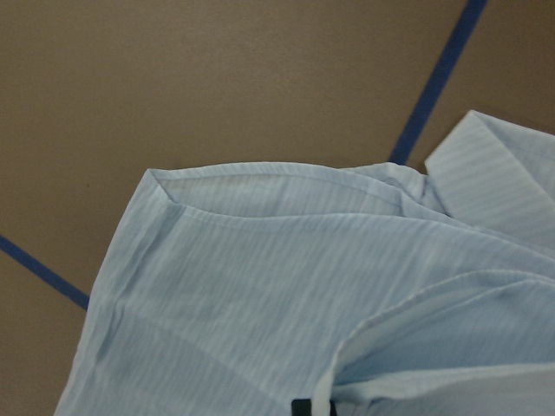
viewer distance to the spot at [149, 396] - 27.3 cm.
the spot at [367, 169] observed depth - 23.7 cm.
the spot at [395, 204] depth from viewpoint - 23.1 cm.
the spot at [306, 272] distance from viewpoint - 24.7 cm.
